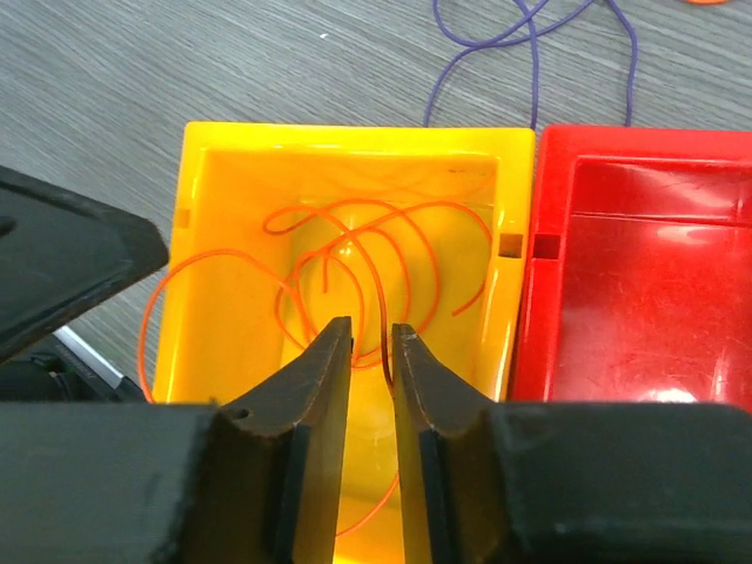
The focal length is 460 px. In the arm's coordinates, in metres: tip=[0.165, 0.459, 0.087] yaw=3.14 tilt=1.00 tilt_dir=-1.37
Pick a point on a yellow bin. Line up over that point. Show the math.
Yellow bin: at (353, 135)
Where the gripper would land: (414, 333)
Gap right in the image ~ -0.002 m
Gap up in the image ~ 0.063 m
Image right, in the arm's axes = (cos(yaw), sin(yaw)) = (cos(3.14), sin(3.14)) = (-1.000, 0.002)
Image up, in the arm's axes = (-sin(yaw), cos(yaw)) = (-0.002, -1.000)
Move = gap right * image right + gap up * image up = -0.002 * (-1.000, 0.002) + 0.063 * (-0.002, -1.000) = (0.002, -0.063) m
Target = tip + move = (0.165, 0.459) + (0.002, -0.063) = (0.167, 0.396) m
Distance to move = sqrt(0.002**2 + (-0.063)**2) = 0.063 m
Already lined up (within 0.02 m)? 0.063 >= 0.02, so no
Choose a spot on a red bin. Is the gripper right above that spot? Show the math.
Red bin: at (635, 270)
Where the gripper would land: (414, 333)
Gap right in the image ~ 0.092 m
Gap up in the image ~ 0.026 m
Image right, in the arm's axes = (cos(yaw), sin(yaw)) = (cos(3.14), sin(3.14)) = (-1.000, 0.002)
Image up, in the arm's axes = (-sin(yaw), cos(yaw)) = (-0.002, -1.000)
Move = gap right * image right + gap up * image up = 0.092 * (-1.000, 0.002) + 0.026 * (-0.002, -1.000) = (-0.092, -0.026) m
Target = tip + move = (0.165, 0.459) + (-0.092, -0.026) = (0.073, 0.433) m
Distance to move = sqrt((-0.092)**2 + (-0.026)**2) = 0.096 m
Lined up (within 0.02 m)? 0.096 >= 0.02, so no
